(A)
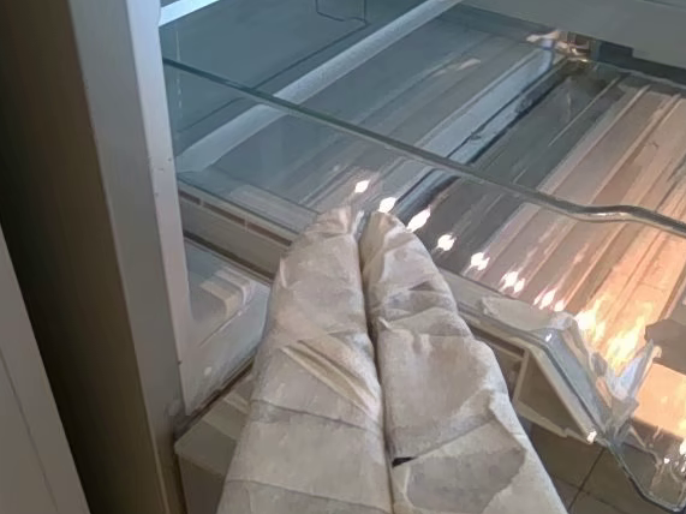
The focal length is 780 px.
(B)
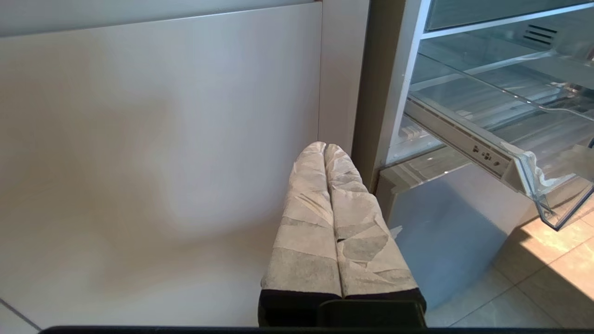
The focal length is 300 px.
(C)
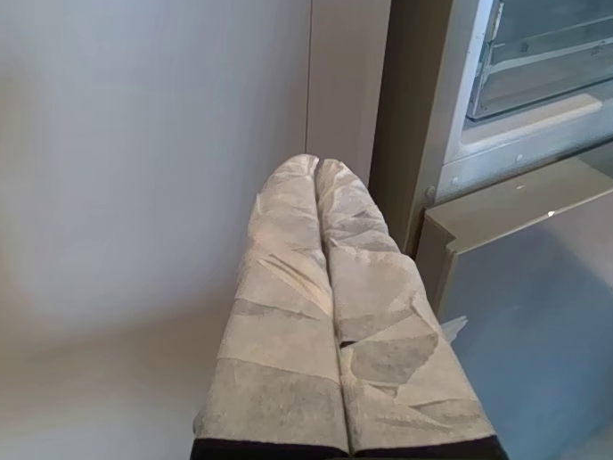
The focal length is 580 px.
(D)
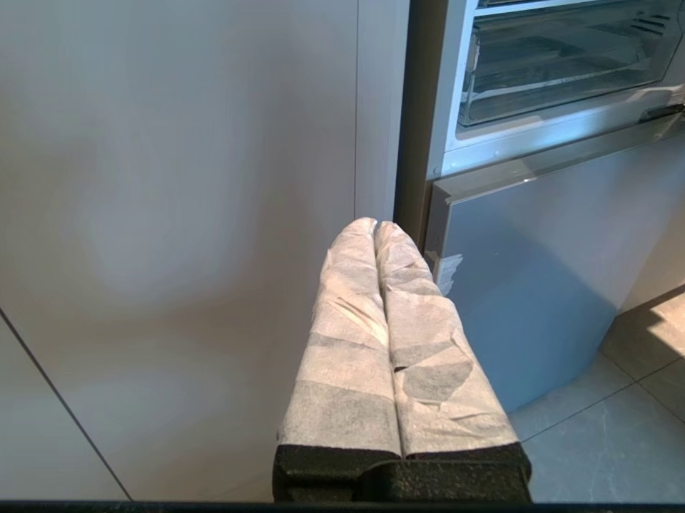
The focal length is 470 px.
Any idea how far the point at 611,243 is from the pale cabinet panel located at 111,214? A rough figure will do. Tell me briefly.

Approximately 887 mm.

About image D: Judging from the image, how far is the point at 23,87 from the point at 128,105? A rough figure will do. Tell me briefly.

Around 85 mm.

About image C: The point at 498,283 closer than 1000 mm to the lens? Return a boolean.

true

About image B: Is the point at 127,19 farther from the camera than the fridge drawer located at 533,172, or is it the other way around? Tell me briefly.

The more distant is the fridge drawer located at 533,172.

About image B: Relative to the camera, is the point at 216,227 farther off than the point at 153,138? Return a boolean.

true

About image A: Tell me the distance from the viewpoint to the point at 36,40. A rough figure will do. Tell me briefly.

The depth is 274 mm.

